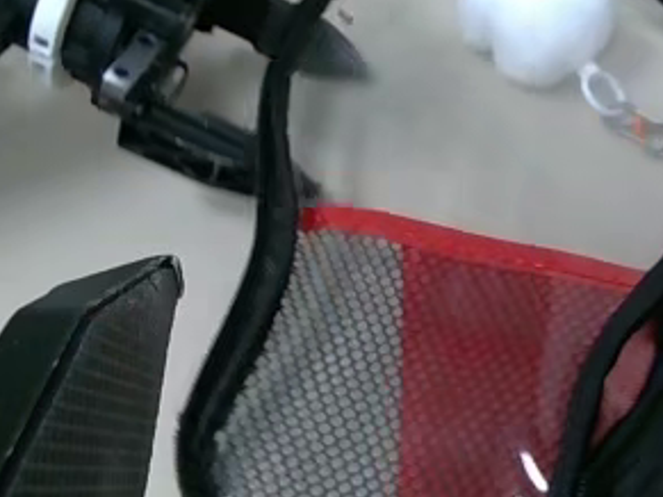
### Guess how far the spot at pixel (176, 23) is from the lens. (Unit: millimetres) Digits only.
351

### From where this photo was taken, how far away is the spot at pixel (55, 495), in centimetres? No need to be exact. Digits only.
7

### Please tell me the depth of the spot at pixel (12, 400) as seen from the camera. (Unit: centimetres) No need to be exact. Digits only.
7

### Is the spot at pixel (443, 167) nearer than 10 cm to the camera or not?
no

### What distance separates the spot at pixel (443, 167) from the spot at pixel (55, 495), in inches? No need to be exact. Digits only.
12

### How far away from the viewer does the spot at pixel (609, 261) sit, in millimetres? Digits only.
315

